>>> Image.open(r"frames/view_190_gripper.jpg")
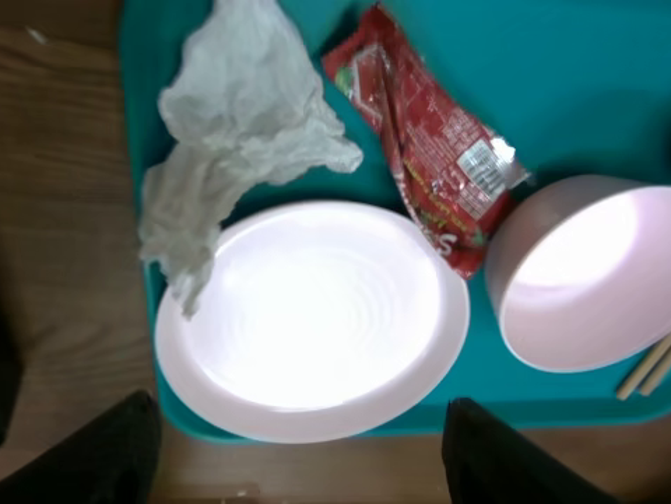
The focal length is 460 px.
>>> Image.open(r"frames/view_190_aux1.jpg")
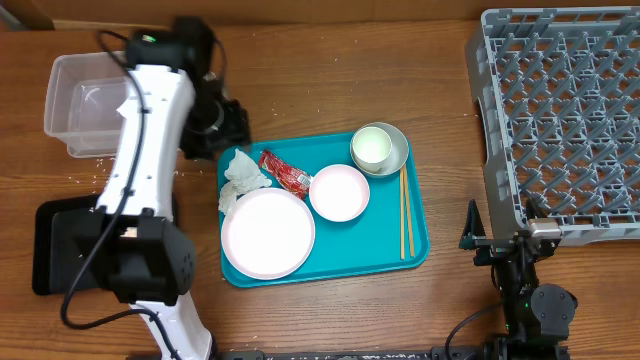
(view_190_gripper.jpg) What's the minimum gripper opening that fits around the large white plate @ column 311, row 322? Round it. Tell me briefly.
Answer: Probably around 19 centimeters.
